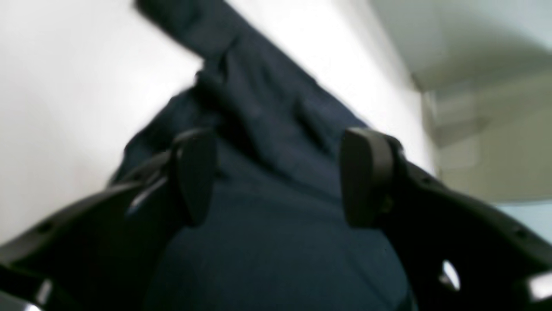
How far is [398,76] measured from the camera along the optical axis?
57.0 cm

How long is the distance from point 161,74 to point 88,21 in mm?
57

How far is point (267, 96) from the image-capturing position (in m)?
0.259

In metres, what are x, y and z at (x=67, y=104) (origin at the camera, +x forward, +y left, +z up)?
(0.151, 0.139, 0.035)

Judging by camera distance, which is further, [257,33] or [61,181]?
[257,33]

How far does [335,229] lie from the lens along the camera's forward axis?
0.310 meters

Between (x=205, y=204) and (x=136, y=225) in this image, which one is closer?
(x=136, y=225)

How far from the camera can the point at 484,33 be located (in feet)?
1.707

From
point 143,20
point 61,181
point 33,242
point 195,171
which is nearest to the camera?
point 33,242

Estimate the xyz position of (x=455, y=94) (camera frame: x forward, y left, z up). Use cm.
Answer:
(71.7, -54.1, 19.4)

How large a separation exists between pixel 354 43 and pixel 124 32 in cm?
38.5

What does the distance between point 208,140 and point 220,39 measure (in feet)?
0.585

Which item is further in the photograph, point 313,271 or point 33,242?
point 313,271

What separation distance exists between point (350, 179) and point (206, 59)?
193mm

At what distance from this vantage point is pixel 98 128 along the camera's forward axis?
16.1cm

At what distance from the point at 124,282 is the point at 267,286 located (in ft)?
0.633

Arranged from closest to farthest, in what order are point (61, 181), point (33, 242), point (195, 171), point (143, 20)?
point (33, 242)
point (195, 171)
point (61, 181)
point (143, 20)

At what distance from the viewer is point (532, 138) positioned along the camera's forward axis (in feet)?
1.865

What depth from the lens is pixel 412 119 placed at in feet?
1.938

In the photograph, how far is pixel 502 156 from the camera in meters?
0.601

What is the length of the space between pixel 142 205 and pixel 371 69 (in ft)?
1.641

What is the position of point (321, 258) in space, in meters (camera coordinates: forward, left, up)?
(0.286, -0.051, -0.123)

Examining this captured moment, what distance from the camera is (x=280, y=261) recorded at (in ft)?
0.801
